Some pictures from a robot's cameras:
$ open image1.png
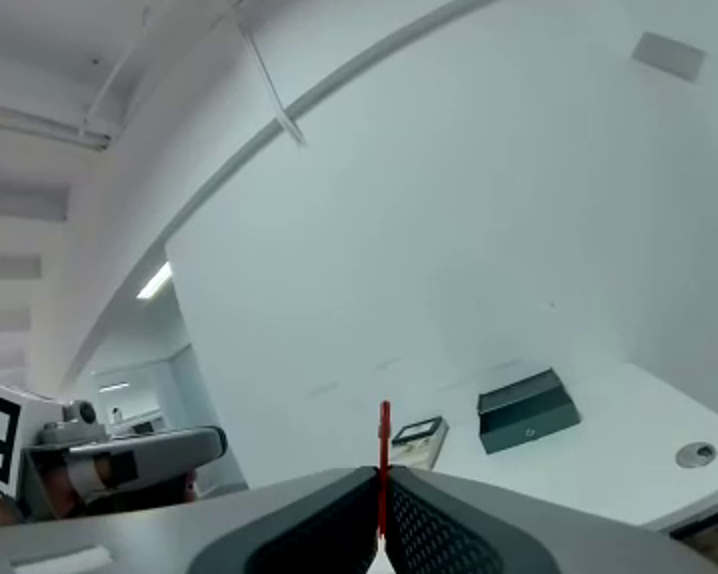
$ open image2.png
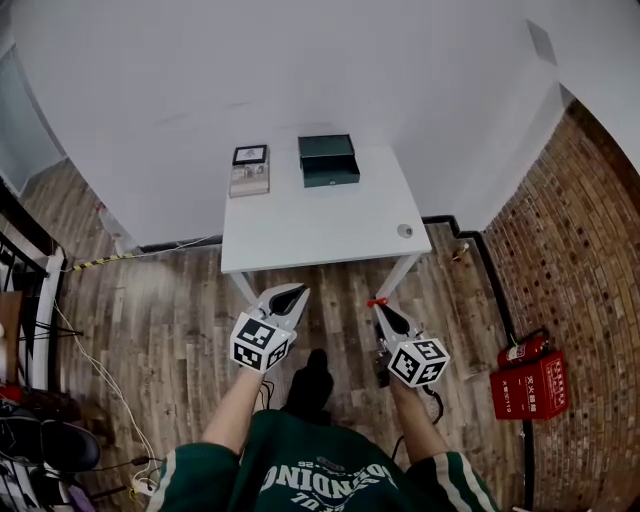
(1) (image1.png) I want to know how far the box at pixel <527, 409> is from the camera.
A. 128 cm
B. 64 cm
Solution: B
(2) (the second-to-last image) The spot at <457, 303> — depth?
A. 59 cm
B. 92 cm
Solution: B
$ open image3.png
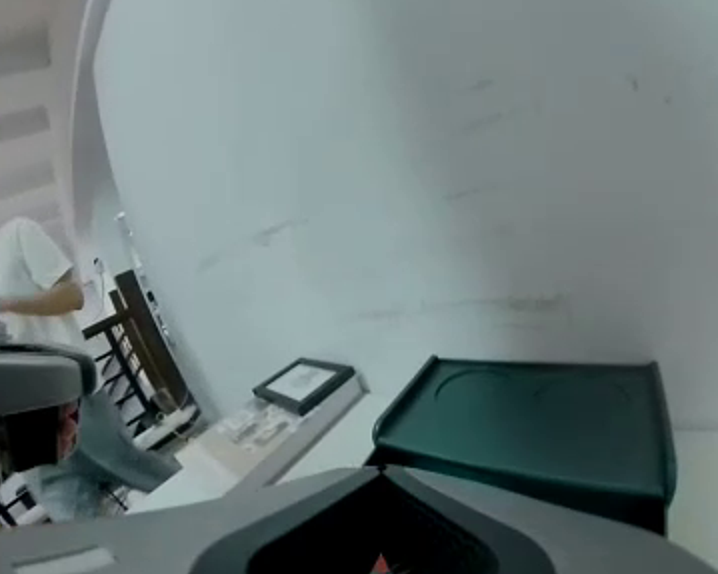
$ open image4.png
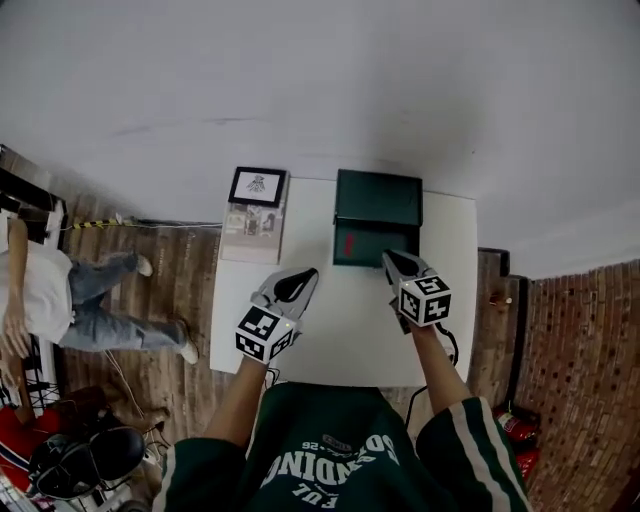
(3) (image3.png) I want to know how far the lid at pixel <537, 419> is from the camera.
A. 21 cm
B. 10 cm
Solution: A
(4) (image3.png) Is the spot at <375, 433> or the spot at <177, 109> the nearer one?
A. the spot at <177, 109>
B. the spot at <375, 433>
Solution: B
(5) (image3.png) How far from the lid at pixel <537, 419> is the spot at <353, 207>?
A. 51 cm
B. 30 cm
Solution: B
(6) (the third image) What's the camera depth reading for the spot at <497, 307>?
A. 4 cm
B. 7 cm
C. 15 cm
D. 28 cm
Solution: D
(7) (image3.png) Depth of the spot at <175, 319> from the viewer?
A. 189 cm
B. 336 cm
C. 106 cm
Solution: C
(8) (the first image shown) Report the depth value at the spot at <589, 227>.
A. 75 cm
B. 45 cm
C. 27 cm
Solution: A
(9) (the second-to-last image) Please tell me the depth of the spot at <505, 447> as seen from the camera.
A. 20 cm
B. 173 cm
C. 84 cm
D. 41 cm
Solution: A
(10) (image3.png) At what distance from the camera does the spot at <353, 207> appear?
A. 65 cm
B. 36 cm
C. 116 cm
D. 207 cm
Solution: B
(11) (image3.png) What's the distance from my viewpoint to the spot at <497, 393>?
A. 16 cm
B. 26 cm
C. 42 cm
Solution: B
